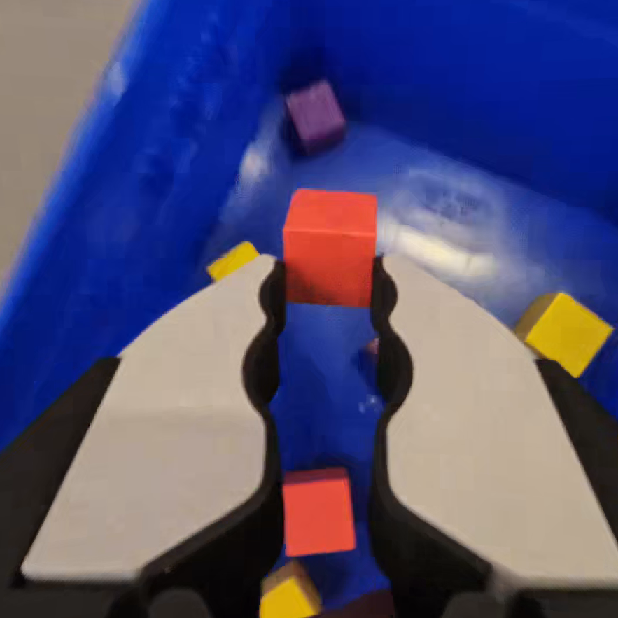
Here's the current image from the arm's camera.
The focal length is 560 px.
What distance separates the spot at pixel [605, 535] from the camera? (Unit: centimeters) Approximately 6.6cm
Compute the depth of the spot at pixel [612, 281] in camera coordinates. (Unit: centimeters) Approximately 24.2cm
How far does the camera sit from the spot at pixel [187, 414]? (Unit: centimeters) Approximately 8.4cm
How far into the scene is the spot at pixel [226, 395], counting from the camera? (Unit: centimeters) Approximately 8.7cm
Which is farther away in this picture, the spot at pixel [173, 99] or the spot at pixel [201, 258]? The spot at pixel [201, 258]
